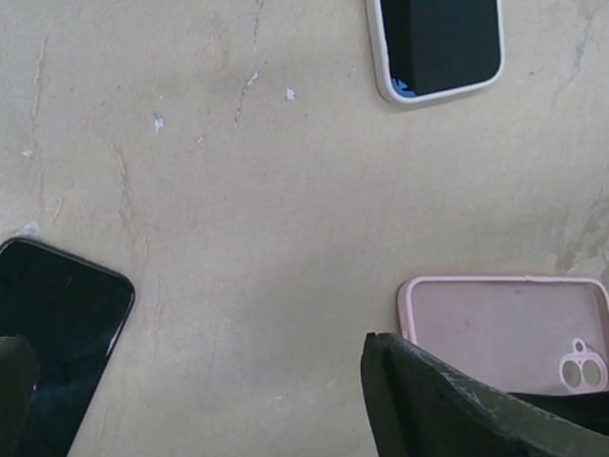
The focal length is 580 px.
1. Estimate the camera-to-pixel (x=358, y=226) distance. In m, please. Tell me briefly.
Around 0.331 meters.
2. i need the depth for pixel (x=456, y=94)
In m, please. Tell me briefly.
Its depth is about 0.342 meters.
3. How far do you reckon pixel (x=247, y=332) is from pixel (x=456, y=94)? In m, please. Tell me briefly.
It comes to 0.179 meters.
